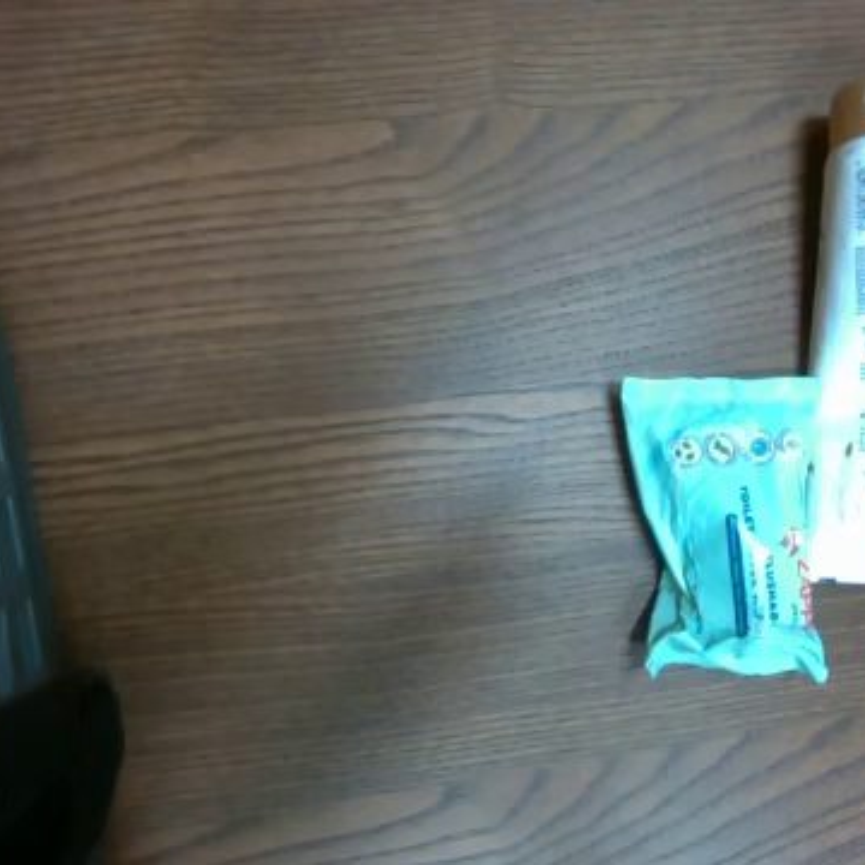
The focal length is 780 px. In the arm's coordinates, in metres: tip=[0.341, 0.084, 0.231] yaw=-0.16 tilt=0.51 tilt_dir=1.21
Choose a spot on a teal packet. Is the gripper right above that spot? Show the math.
Teal packet: pixel (719, 431)
Going straight down, the gripper lands at: (452, 538)
Offset right in the picture ~ 0.110 m
Offset up in the picture ~ 0.046 m
Picture right, in the arm's axes = (cos(yaw), sin(yaw)) = (cos(-0.16), sin(-0.16)) = (0.987, -0.159)
Picture up, in the arm's axes = (-sin(yaw), cos(yaw)) = (0.159, 0.987)
Move = offset right * picture right + offset up * picture up = 0.110 * (0.987, -0.159) + 0.046 * (0.159, 0.987) = (0.116, 0.028) m
Goal = tip + move = (0.341, 0.084) + (0.116, 0.028) = (0.457, 0.112) m
Length of the move = sqrt(0.116**2 + 0.028**2) = 0.119 m
Lined up (within 0.02 m)? 0.119 >= 0.02, so no
